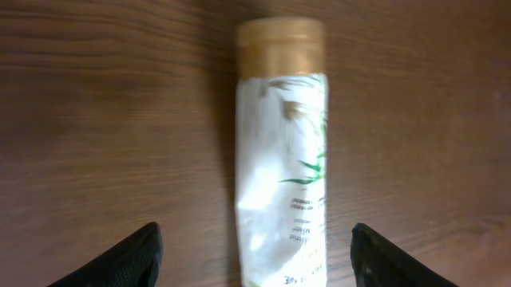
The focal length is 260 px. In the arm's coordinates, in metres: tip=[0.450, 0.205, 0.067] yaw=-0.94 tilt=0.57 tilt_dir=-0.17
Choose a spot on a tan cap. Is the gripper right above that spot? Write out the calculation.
Tan cap: pixel (281, 49)
Going straight down, the gripper lands at: (202, 192)
Gap right in the image ≈ 0.032 m
Gap up in the image ≈ 0.082 m
Image right, in the arm's axes = (cos(yaw), sin(yaw)) = (cos(-0.94), sin(-0.94)) = (0.590, -0.808)
Image up, in the arm's axes = (-sin(yaw), cos(yaw)) = (0.808, 0.590)
Move = gap right × image right + gap up × image up = 0.032 × (0.590, -0.808) + 0.082 × (0.808, 0.590) = (0.085, 0.023) m
New position = tip + move = (0.450, 0.205) + (0.085, 0.023) = (0.535, 0.228) m
Length of the move = √(0.085² + 0.023²) = 0.088 m
Lined up (within 0.02 m)? 0.088 ≥ 0.02, so no
